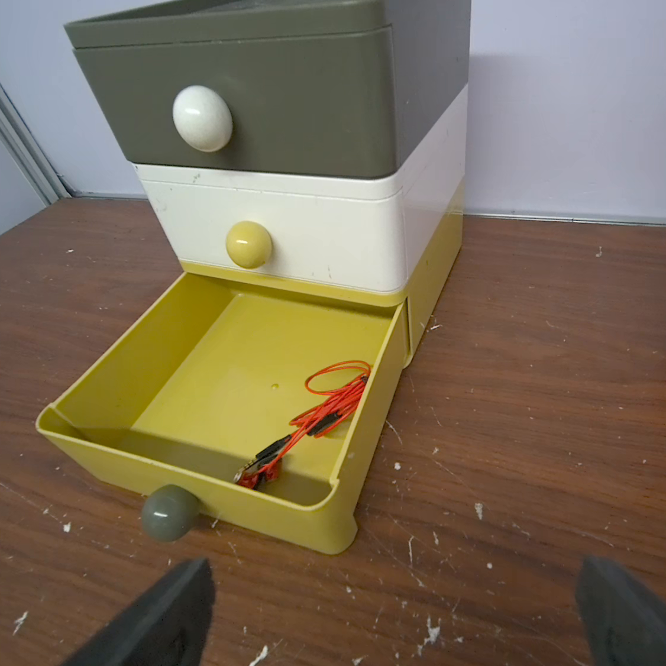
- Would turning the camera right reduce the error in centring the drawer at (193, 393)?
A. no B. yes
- A
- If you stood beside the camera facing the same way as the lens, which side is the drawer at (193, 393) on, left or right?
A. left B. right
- A
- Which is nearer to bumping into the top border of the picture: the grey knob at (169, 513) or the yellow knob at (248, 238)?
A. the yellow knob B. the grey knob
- A
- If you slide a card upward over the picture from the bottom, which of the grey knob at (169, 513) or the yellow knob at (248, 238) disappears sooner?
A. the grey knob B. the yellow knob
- A
